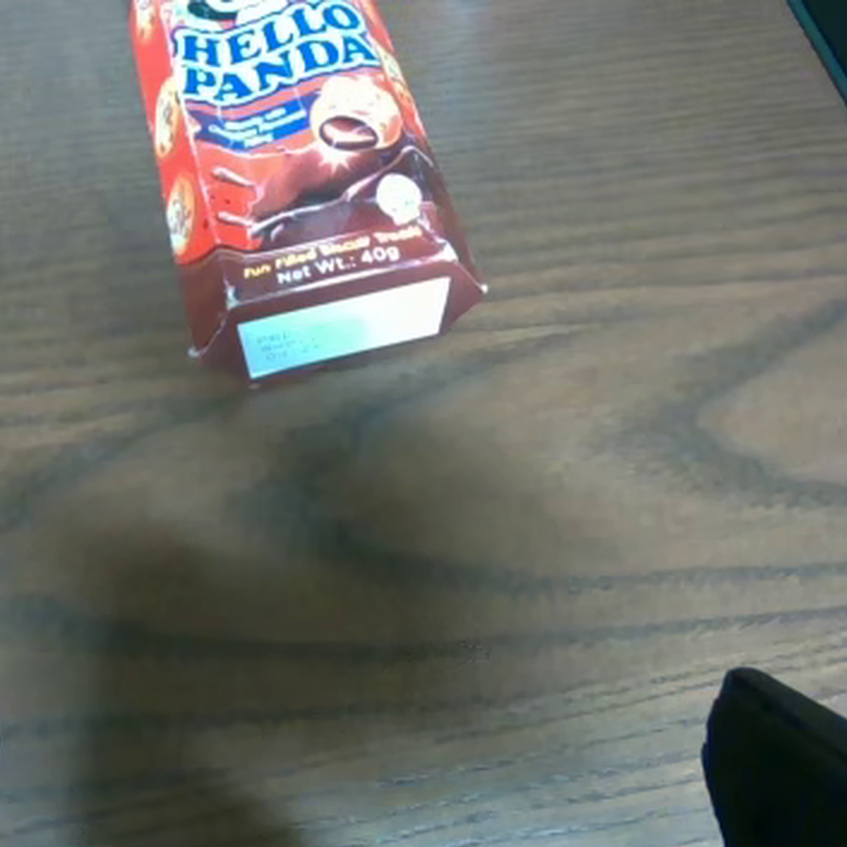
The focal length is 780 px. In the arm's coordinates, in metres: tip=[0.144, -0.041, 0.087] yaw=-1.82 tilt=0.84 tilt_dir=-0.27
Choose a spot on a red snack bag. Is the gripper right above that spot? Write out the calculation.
Red snack bag: at (315, 231)
Where the gripper would land: (326, 726)
Gap right in the image ~ -0.005 m
Gap up in the image ~ 0.113 m
Image right, in the arm's axes = (cos(yaw), sin(yaw)) = (cos(-1.82), sin(-1.82)) = (-0.247, -0.969)
Image up, in the arm's axes = (-sin(yaw), cos(yaw)) = (0.969, -0.247)
Move = gap right * image right + gap up * image up = -0.005 * (-0.247, -0.969) + 0.113 * (0.969, -0.247) = (0.111, -0.023) m
Goal = tip + move = (0.144, -0.041) + (0.111, -0.023) = (0.255, -0.064) m
Length of the move = sqrt(0.111**2 + (-0.023)**2) = 0.113 m
Lined up (within 0.02 m)? 0.113 >= 0.02, so no
